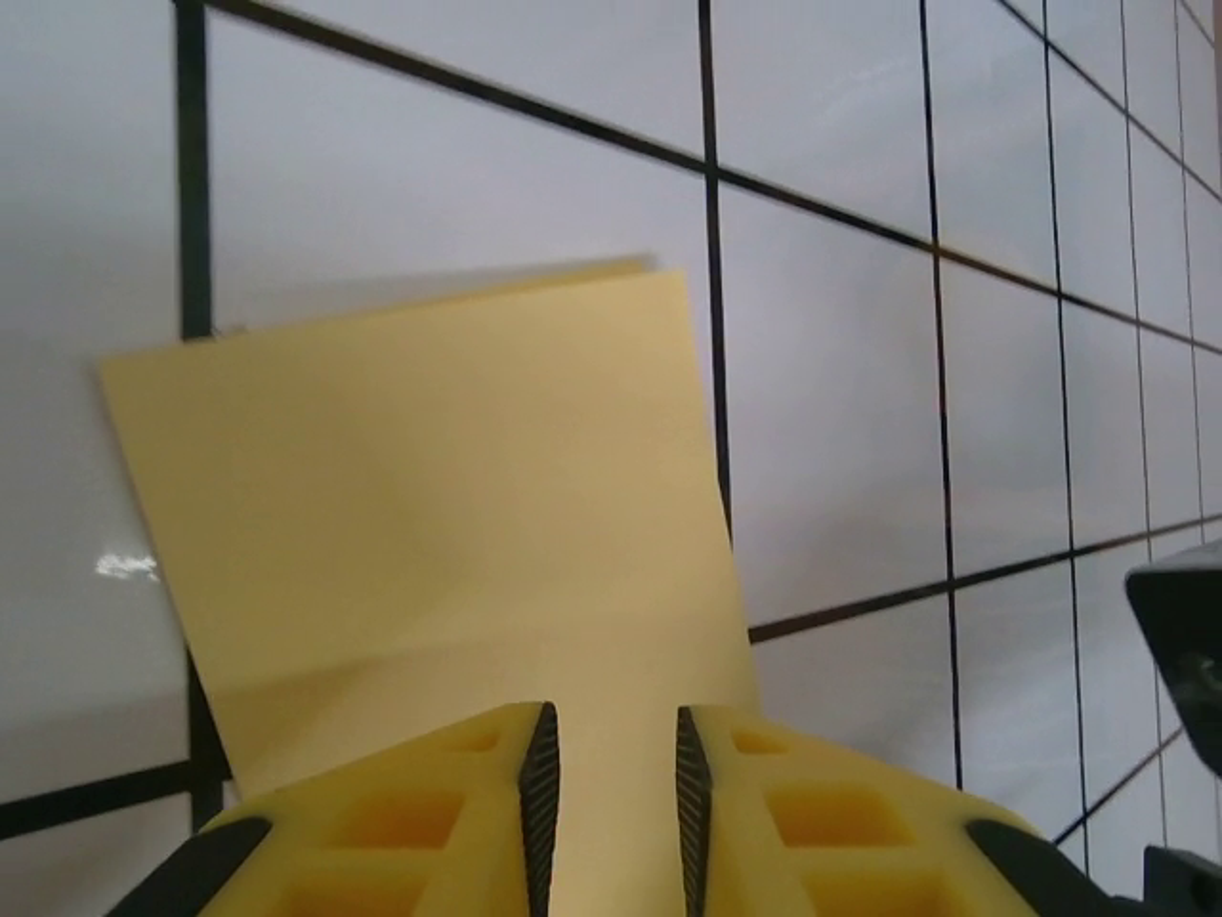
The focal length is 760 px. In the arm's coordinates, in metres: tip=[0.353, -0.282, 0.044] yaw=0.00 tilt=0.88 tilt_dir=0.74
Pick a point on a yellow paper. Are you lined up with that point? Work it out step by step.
Yellow paper: at (430, 514)
Where the gripper would land if lowered straight down: (473, 693)
Error right in the picture: about -0.008 m
Error up in the picture: about 0.028 m
Picture right, in the arm's axes = (cos(yaw), sin(yaw)) = (cos(0.00), sin(0.00)) = (1.000, 0.000)
Picture up, in the arm's axes = (-sin(yaw), cos(yaw)) = (0.000, 1.000)
Move = error right * picture right + error up * picture up = -0.008 * (1.000, 0.000) + 0.028 * (0.000, 1.000) = (-0.008, 0.028) m
Goal = tip + move = (0.353, -0.282) + (-0.008, 0.028) = (0.345, -0.254) m
Distance to move = sqrt((-0.008)^2 + 0.028^2) = 0.029 m
Lined up (within 0.02 m)? 0.029 >= 0.02, so no
